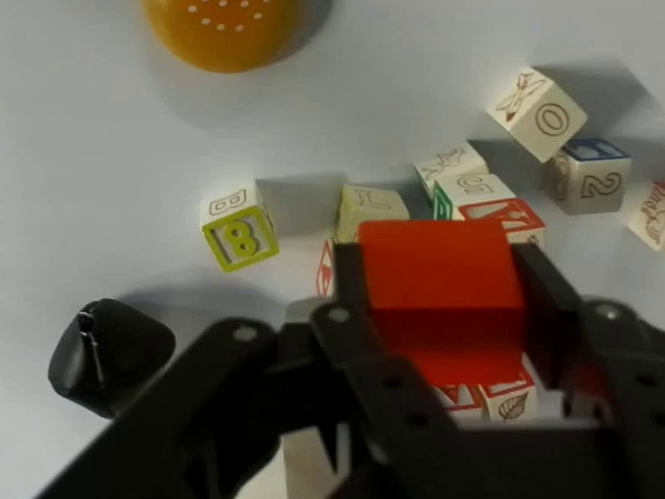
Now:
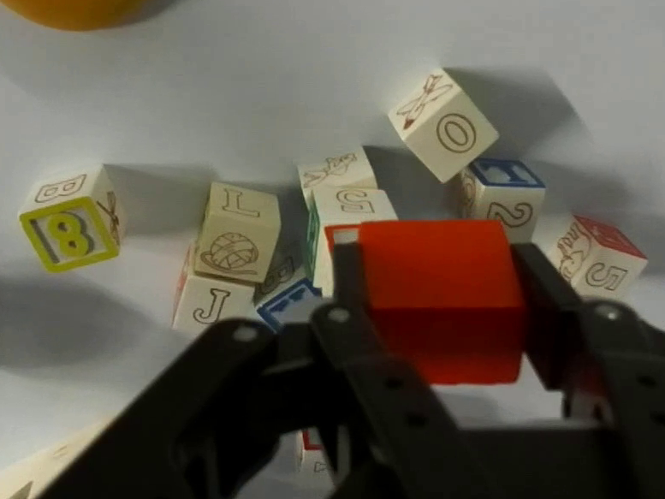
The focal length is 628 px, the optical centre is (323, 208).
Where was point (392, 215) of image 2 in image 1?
[508, 193]
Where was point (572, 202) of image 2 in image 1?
[652, 170]
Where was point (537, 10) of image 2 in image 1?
[609, 8]
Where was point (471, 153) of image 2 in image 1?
[565, 135]
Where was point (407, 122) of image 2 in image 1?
[509, 115]
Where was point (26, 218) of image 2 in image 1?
[207, 229]
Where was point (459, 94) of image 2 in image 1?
[552, 86]
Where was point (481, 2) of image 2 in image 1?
[560, 8]
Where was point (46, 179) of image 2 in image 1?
[213, 196]
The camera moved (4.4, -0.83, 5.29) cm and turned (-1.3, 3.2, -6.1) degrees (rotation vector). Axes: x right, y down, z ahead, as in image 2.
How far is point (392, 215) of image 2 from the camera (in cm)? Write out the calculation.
Same point in image 1: (508, 193)
Lens distortion: small
With the camera's turn undone = (508, 193) rotated by (1.3, -3.2, 6.1) degrees = (472, 197)
Shift in x = 472 - 392 = 80 px
Pixels from centre = 472 - 323 = 149 px
Depth = (focal length × move right - pixels from centre × move ahead) / shift = (628 × 4.4 - 149 × 5.29) / 80 = (2763.2 - 788.21) / 80 = 1974.99 / 80 = 24.7 cm
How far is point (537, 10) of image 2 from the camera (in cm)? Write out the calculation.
Same point in image 1: (609, 8)
Lens distortion: small
With the camera's turn undone = (609, 8) rotated by (1.3, -3.2, 6.1) degrees = (589, 27)
Shift in x = 589 - 537 = 52 px
Pixels from centre = 589 - 323 = 266 px
Depth = (focal length × move right - pixels from centre × move ahead) / shift = (628 × 4.4 - 266 × 5.29) / 52 = (2763.2 - 1407.14) / 52 = 1356.06 / 52 = 26.1 cm
